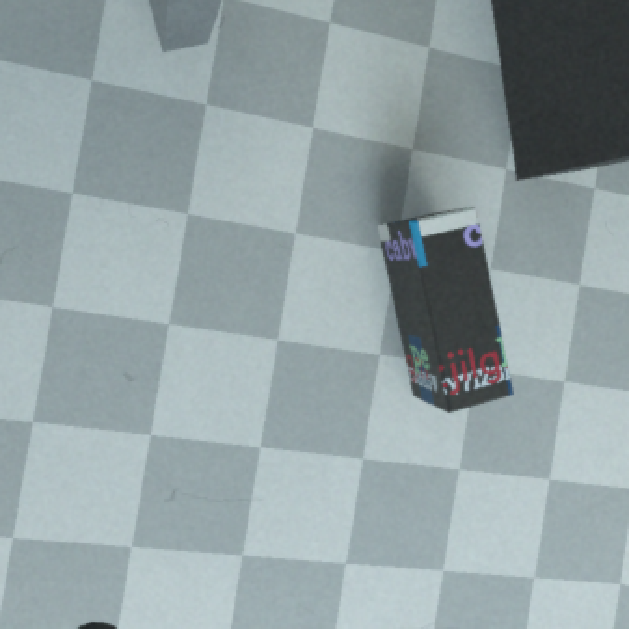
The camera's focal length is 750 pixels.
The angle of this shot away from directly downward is 14 deg.
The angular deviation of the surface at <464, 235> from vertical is 90 deg.
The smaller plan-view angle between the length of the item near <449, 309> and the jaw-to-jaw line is 76 deg.
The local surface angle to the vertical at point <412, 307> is 0 deg.
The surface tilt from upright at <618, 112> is 0 deg.
